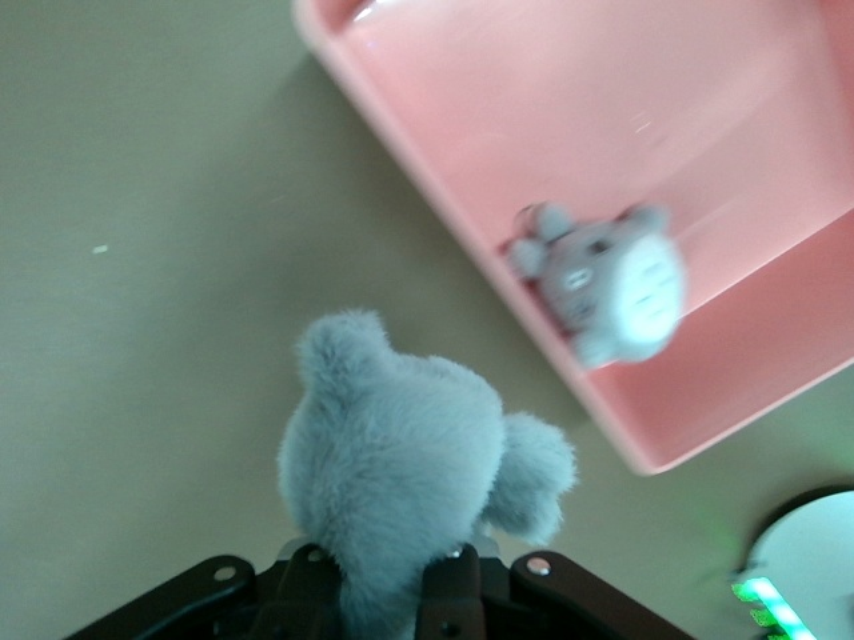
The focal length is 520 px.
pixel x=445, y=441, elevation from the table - 8.6 in
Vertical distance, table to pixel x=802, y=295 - 1.6 in
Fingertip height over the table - 8.0 in
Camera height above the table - 12.6 in
